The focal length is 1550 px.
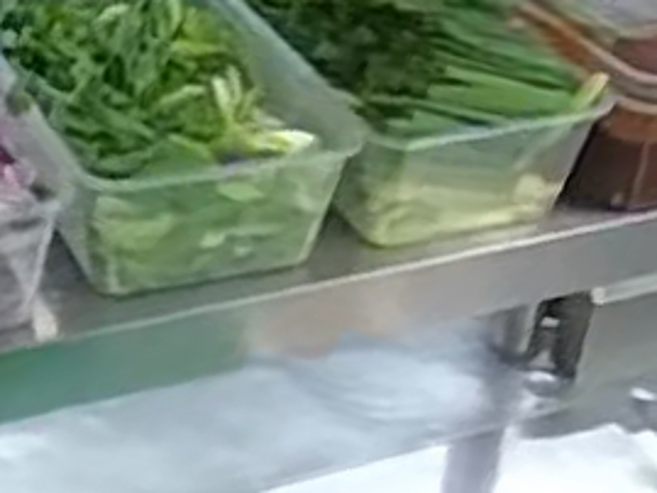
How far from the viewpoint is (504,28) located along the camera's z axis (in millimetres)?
935

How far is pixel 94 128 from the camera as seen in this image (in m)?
0.825

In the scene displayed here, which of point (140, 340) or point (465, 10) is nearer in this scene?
point (140, 340)

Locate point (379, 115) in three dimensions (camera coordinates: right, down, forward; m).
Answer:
(0.028, -0.071, 0.847)

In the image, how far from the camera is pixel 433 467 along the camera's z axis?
1.232 m

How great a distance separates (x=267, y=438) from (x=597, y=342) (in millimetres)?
297

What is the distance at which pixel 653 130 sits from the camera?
2.977ft

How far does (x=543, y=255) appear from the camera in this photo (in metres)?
0.913

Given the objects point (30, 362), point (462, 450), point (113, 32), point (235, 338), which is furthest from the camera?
point (462, 450)

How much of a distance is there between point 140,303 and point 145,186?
0.076 meters

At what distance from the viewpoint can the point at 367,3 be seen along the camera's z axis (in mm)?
918

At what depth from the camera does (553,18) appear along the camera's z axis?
0.966 metres

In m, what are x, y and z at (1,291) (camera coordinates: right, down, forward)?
(-0.157, 0.022, 0.737)

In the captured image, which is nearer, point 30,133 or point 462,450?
point 30,133

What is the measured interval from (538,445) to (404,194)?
1.464 feet

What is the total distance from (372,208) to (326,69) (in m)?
0.097

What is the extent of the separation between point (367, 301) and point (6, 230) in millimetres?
236

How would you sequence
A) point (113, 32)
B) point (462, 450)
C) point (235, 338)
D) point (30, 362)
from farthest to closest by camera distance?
point (462, 450) → point (113, 32) → point (235, 338) → point (30, 362)

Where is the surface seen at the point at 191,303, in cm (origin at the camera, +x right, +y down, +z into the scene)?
(-7.2, 3.0, 80.8)

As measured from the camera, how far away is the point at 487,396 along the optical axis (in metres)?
1.311

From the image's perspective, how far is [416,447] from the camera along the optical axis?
121.4cm

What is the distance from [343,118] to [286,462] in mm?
423
